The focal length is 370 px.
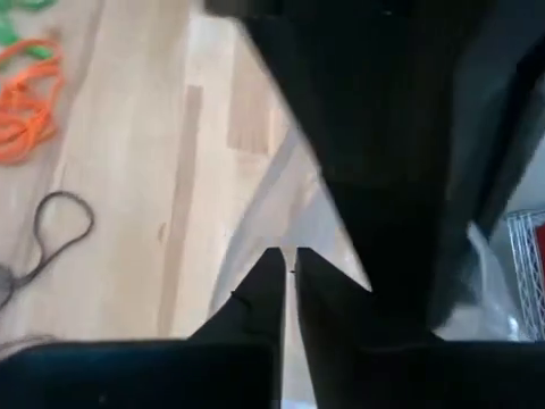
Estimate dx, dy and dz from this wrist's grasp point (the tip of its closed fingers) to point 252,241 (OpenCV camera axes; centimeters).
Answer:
(-2.5, 1.6, 22.7)

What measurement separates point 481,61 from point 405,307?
50 millimetres

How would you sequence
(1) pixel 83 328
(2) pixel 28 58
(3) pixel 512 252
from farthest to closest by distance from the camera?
(3) pixel 512 252 → (2) pixel 28 58 → (1) pixel 83 328

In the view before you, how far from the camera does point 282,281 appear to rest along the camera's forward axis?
0.271ft

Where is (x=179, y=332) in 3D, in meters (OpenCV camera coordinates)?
(-0.073, 0.100, 0.288)

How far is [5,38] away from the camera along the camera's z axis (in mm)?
288

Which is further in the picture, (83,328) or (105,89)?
(105,89)

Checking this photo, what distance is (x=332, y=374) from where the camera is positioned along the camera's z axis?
0.076 meters

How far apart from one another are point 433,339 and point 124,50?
356 millimetres

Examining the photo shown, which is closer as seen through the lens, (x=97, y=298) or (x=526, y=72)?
(x=526, y=72)

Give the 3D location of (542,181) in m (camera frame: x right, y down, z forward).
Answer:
(1.350, -0.117, 1.883)

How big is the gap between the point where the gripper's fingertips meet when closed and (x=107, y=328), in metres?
0.215

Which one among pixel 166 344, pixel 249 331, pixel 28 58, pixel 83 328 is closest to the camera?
pixel 166 344

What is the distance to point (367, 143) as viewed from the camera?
67 mm

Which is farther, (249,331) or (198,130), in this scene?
(198,130)

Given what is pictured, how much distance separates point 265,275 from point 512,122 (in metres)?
0.057

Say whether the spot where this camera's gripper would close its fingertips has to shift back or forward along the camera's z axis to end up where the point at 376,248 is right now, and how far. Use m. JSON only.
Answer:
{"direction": "back", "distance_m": 0.031}

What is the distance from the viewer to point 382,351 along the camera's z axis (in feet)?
0.184

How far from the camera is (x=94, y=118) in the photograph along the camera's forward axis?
0.304m

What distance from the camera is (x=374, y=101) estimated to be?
62 millimetres

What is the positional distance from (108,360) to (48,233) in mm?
276

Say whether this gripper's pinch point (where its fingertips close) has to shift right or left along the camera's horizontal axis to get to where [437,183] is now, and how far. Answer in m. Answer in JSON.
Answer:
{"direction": "right", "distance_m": 0.020}

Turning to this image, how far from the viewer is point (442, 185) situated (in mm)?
62

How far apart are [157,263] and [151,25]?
22.9 cm

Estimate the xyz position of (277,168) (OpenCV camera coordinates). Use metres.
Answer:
(0.005, -0.036, 0.371)

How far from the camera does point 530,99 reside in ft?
0.216
